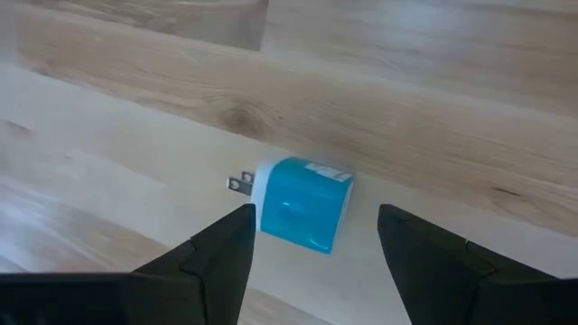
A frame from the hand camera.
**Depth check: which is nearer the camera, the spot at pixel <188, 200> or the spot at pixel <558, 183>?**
It looks like the spot at pixel <558, 183> is nearer.

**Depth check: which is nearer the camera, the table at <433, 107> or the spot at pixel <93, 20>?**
It looks like the table at <433, 107> is nearer.

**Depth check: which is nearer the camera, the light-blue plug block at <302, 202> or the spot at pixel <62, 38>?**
It looks like the light-blue plug block at <302, 202> is nearer.

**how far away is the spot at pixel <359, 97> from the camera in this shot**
Depth: 136 mm.

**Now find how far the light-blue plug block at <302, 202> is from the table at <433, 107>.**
About 70 mm apart.

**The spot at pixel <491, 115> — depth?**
Estimated at 119 mm.

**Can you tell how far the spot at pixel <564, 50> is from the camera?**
Around 107 mm.

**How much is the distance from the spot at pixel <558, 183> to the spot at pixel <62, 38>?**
It's about 288 mm.

